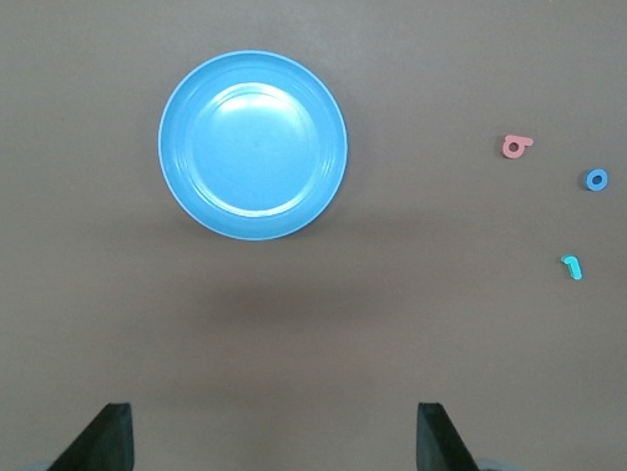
Operator: is point column 471, row 38 closer than 0.25 m to the camera
Return a boolean.
Robot: false
Operator: Roughly how far is point column 348, row 325 from point column 256, row 3 in the actual scene? Answer in meters. Just the number.
Robot: 0.372
Operator: How far does point column 256, row 3 lie from the point of view of this shot? Answer in meters. Just the number.
Robot: 0.493
Operator: How far into the scene is point column 357, row 40, counting from the camera? Answer in meters. Just the number.
Robot: 0.507
Operator: What's the z-distance of point column 192, row 437 from the camera? Answer in meters. Just the number.
Robot: 0.603
Operator: Which object lies further away from the lens, point column 220, row 11 or point column 348, row 325?
Robot: point column 348, row 325
Operator: From where this photo was taken, how far away is point column 480, row 198? Answer in meters. Just the number.
Robot: 0.553
